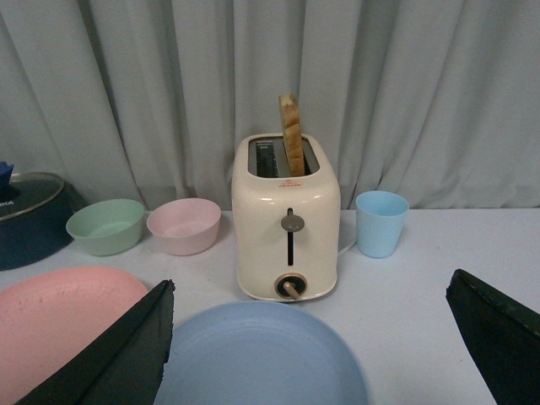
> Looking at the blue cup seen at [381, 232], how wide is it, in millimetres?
66
